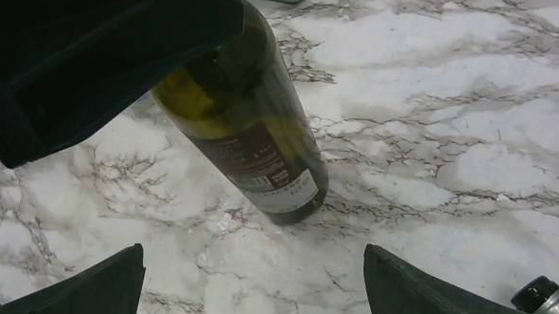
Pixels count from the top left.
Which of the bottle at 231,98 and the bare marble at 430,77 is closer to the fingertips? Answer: bottle
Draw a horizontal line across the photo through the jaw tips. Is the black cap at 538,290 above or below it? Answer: Below
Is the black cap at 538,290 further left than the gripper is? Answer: Nope
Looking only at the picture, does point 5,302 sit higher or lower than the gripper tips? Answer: Lower
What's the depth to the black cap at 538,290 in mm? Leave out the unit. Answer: 230
